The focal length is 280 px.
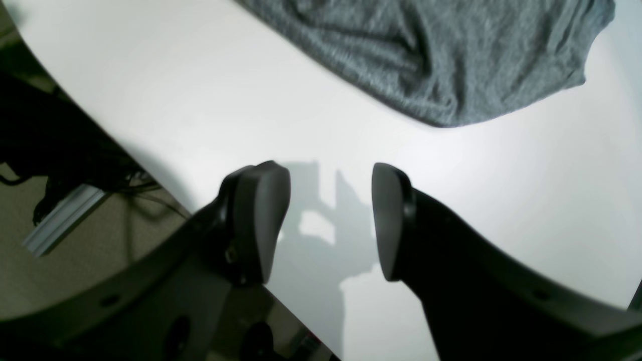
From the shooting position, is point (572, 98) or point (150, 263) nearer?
point (150, 263)

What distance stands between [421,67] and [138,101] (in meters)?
0.230

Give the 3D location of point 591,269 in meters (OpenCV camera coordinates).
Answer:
(0.340, 0.112, 0.342)

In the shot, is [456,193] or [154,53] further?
[456,193]

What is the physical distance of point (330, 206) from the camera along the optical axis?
0.238 m

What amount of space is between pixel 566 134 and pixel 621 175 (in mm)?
122

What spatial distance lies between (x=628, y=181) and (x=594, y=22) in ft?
0.675

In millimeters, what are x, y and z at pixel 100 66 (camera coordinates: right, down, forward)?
(-151, -78, 185)

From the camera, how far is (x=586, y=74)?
12.01 inches

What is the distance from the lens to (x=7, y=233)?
0.799 meters

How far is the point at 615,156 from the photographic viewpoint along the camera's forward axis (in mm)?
336

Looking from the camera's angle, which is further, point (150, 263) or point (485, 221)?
point (485, 221)

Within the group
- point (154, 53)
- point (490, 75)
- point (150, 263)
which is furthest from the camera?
point (490, 75)

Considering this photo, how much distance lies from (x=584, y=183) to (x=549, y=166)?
2.57 inches

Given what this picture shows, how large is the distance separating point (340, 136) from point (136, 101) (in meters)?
0.154

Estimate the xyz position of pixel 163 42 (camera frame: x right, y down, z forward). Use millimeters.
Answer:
(-112, -98, 193)

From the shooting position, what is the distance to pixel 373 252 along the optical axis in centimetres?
25.0

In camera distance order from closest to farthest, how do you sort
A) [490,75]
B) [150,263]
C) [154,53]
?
1. [150,263]
2. [154,53]
3. [490,75]

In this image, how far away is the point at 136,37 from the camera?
188mm

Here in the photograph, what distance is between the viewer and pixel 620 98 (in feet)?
1.077

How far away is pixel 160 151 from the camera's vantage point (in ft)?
0.656

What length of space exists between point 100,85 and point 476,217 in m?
0.338

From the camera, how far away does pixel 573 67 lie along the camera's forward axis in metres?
0.296
